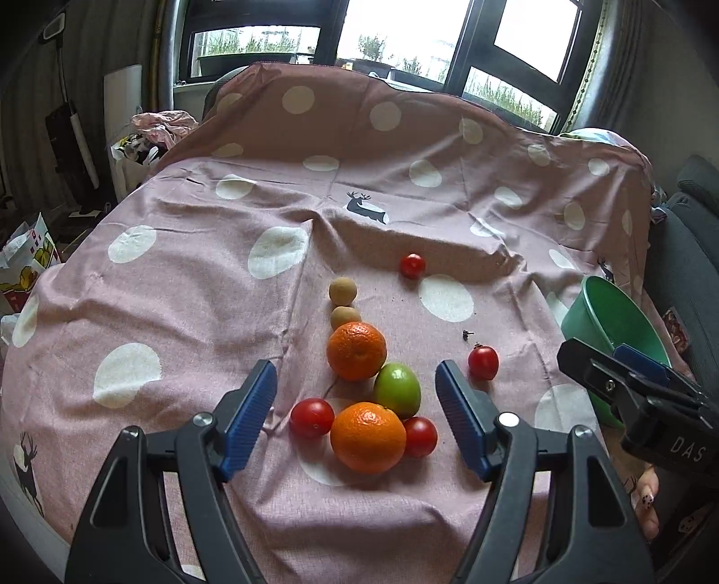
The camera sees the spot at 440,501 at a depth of 13.5 centimeters.
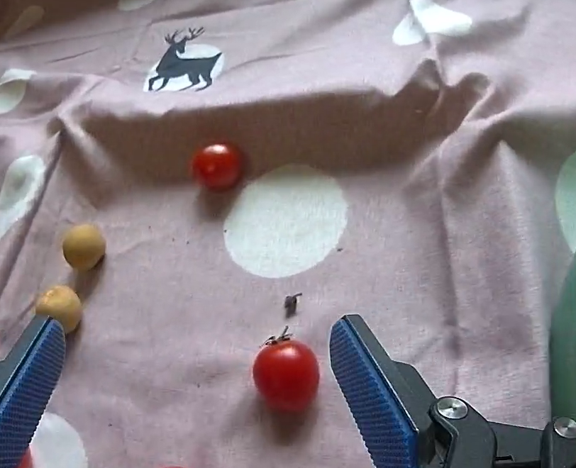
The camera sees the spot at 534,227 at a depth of 17.1 centimeters.
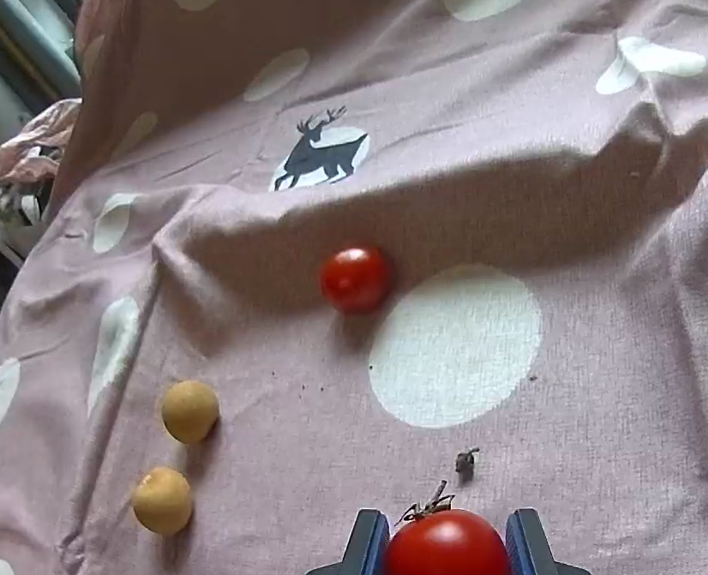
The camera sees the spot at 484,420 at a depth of 16.7 centimeters.
